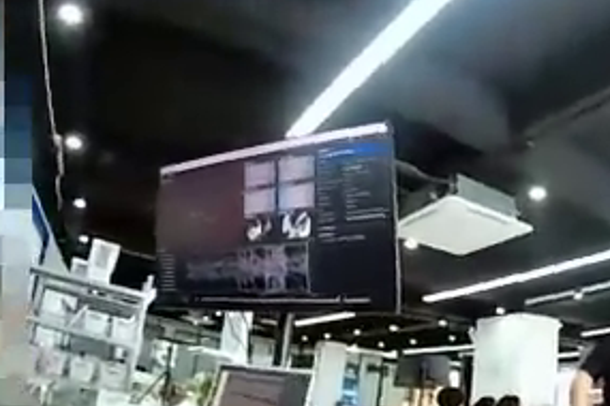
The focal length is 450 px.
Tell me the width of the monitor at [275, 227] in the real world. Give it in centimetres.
33.5
